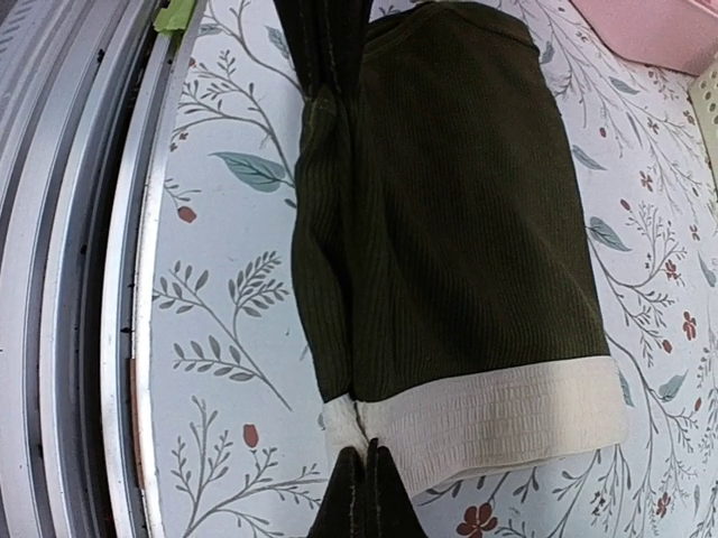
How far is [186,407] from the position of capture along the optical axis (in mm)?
121

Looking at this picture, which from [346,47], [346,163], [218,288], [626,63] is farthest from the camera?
[626,63]

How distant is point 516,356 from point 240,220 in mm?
118

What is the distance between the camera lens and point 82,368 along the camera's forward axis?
13.3cm

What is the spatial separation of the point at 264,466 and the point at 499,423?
0.287ft

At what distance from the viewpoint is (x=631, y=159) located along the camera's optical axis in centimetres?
19.2

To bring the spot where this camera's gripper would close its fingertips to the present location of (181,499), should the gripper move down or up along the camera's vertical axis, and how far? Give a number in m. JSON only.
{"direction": "down", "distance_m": 0.032}

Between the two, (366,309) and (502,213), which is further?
(502,213)

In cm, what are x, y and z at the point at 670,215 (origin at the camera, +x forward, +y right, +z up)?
(18.7, 19.7, 3.2)

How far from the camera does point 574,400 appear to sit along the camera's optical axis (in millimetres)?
128

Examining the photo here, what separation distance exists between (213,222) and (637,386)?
211 mm

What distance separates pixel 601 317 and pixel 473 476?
0.095 meters

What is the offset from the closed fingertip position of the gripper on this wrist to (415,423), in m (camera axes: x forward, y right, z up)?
(0.030, 0.018, -0.002)

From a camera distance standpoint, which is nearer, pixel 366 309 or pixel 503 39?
pixel 366 309

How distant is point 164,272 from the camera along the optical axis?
0.133 m

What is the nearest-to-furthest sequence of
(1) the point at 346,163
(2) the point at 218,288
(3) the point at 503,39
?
1. (1) the point at 346,163
2. (2) the point at 218,288
3. (3) the point at 503,39

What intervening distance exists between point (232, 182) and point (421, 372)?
10.4 cm

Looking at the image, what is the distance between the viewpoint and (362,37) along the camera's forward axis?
9.0cm

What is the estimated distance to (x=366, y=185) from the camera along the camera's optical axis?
118 millimetres

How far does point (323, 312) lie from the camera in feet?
0.348

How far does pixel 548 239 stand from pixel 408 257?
6.3 centimetres

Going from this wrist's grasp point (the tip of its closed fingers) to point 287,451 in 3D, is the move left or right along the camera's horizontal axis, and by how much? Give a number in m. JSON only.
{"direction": "left", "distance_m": 0.027}

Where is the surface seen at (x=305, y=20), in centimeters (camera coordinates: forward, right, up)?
(8.3, -1.4, 6.2)

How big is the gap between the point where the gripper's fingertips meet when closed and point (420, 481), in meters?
0.041

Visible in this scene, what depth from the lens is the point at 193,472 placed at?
0.114m

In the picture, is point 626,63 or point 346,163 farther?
point 626,63

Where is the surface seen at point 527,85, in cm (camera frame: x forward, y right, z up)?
(17.8, 9.1, 9.8)
